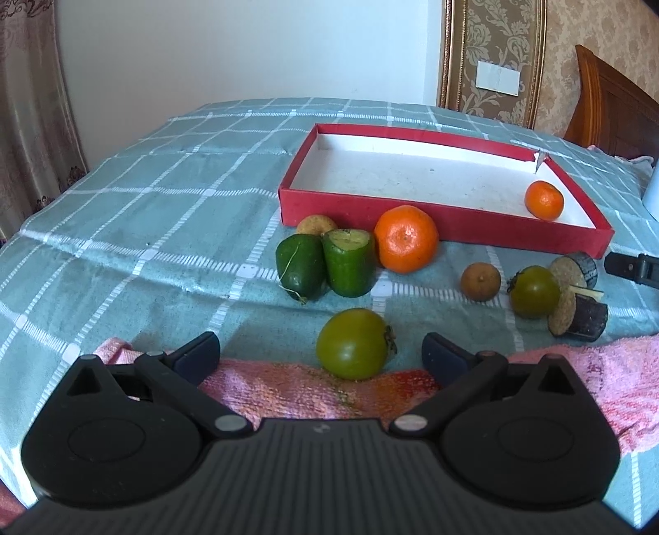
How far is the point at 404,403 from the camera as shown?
11.9cm

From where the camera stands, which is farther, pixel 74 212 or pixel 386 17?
pixel 386 17

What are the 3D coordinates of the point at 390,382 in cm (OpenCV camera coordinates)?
(3.2, 5.6, 13.2)

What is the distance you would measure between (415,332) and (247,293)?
105 mm

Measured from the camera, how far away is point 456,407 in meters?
0.065

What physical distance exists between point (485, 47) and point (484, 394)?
3.266ft

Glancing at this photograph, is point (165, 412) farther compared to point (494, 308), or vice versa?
point (494, 308)

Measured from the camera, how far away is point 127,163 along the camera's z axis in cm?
38.4

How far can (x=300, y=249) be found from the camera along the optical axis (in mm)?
179

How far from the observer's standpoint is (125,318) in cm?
16.8

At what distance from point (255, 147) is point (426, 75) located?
71.0 cm

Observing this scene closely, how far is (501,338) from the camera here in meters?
0.156

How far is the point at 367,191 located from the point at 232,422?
251mm

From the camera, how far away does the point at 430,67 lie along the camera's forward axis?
75.0cm

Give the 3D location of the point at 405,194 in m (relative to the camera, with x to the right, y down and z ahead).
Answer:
(0.079, -0.062, 0.279)

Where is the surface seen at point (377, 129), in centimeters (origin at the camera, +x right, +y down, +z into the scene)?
(6.9, -16.2, 35.3)

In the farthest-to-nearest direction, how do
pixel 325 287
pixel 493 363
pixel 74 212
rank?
1. pixel 74 212
2. pixel 325 287
3. pixel 493 363

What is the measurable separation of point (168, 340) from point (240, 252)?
8.6 centimetres

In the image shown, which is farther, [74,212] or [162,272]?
[74,212]

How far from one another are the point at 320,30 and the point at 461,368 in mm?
926

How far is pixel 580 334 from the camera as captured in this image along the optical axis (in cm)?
13.3

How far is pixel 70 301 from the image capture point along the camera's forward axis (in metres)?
0.176

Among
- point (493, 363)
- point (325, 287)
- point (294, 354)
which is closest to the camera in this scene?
point (493, 363)
